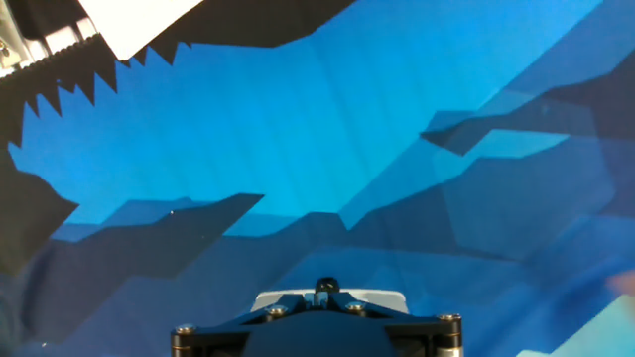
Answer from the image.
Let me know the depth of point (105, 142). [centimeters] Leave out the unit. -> 50.9
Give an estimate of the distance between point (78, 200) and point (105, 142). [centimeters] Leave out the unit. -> 7.7
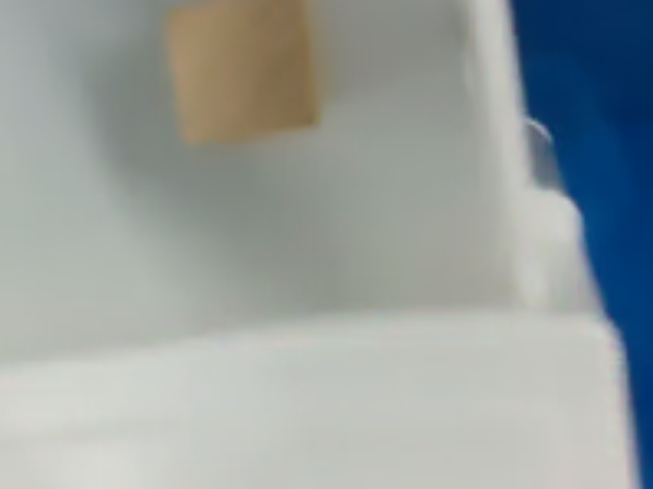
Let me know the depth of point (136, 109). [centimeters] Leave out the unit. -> 35.1
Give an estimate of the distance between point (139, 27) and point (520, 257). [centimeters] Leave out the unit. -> 12.0
